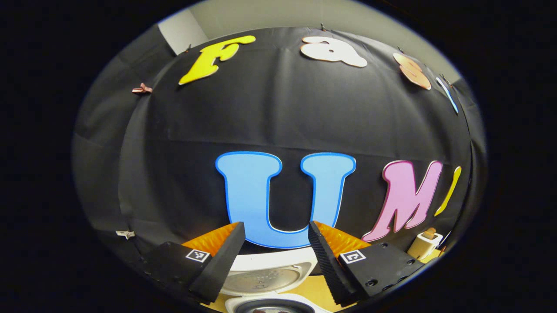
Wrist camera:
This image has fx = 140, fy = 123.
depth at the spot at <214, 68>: 35.3 centimetres
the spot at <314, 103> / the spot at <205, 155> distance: 32.4 centimetres
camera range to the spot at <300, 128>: 31.6 centimetres
